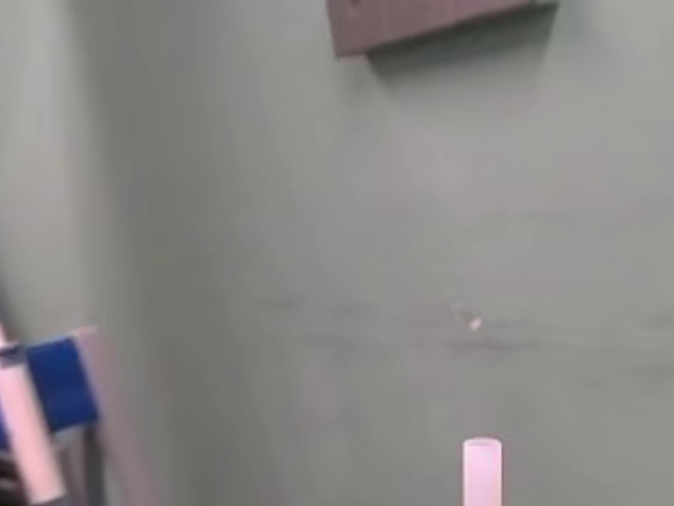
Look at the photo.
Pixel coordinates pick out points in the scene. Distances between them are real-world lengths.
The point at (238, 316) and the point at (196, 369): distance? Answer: about 0.17 metres
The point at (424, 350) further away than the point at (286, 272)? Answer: no
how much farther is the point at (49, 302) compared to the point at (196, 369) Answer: about 0.38 metres
